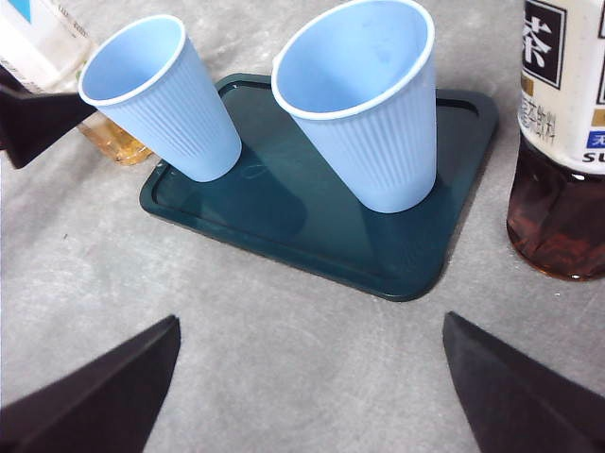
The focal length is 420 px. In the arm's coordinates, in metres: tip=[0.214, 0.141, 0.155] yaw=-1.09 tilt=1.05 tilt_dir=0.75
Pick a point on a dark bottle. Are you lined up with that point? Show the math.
Dark bottle: at (561, 142)
Where the gripper would land if it went straight down: (413, 419)
Gap right in the picture ≈ 0.083 m
Gap up in the picture ≈ 0.059 m
Picture right, in the arm's axes = (cos(yaw), sin(yaw)) = (cos(-1.09), sin(-1.09)) = (0.462, -0.887)
Picture up, in the arm's axes = (-sin(yaw), cos(yaw)) = (0.887, 0.462)
Move = gap right × picture right + gap up × picture up = 0.083 × (0.462, -0.887) + 0.059 × (0.887, 0.462) = (0.091, -0.046) m
Target = tip + move = (0.214, 0.141) + (0.091, -0.046) = (0.305, 0.095) m
Distance to move = √(0.091² + (-0.046)²) = 0.102 m
Lined up (within 0.02 m)? 0.102 ≥ 0.02, so no
